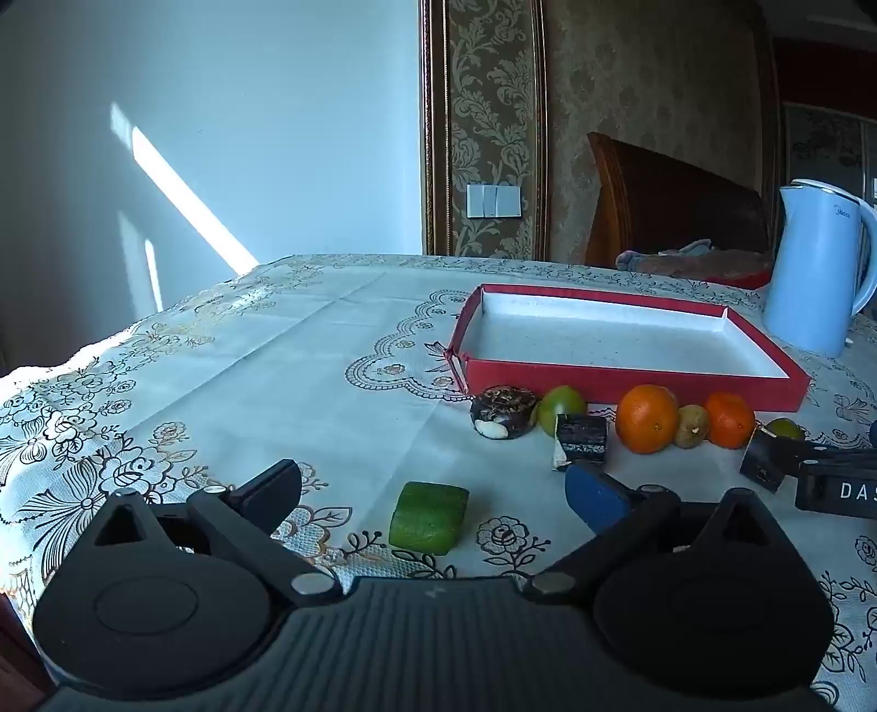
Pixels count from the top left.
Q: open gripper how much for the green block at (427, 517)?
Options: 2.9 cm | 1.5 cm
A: 2.9 cm
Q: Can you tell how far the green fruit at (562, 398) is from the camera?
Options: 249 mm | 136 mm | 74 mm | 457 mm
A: 249 mm
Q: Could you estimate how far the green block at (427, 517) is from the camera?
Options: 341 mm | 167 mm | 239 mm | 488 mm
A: 167 mm
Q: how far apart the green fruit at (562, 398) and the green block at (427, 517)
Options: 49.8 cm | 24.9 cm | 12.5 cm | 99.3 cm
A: 12.5 cm
